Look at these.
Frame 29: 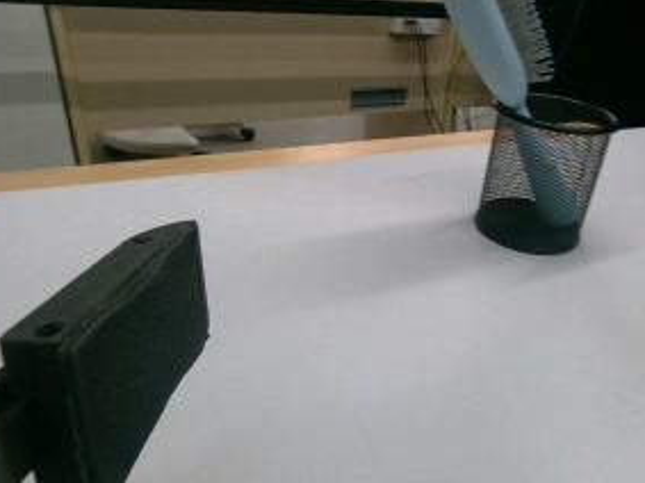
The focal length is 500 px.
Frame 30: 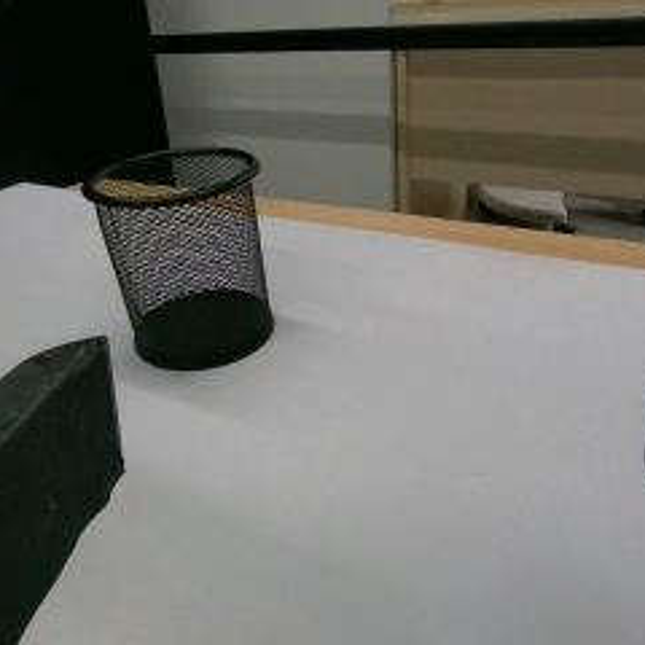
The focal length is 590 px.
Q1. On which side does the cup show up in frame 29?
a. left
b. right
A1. b. right

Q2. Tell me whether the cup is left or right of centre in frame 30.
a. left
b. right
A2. a. left

